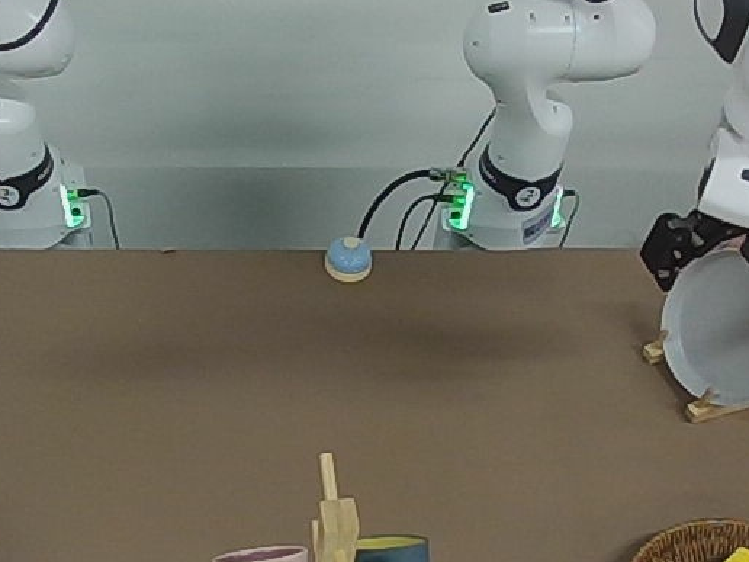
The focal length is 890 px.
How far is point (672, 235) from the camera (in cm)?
80.7
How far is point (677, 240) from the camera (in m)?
0.813
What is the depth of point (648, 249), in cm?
85.0
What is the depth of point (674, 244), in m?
0.818
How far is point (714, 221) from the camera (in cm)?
80.6
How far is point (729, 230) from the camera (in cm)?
81.1
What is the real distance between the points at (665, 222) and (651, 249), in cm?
4.1
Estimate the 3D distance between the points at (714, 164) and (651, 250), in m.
0.141
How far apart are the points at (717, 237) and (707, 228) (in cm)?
1.6
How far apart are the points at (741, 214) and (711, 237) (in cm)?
11.9
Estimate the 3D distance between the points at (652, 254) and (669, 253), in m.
0.027
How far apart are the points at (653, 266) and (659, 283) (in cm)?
4.6
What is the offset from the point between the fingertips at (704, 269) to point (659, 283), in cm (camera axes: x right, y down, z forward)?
-5.2, 1.7, -1.5
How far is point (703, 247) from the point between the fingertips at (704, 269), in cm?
8.2
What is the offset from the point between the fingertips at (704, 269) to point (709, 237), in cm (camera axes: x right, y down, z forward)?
-3.3, -1.7, -7.6
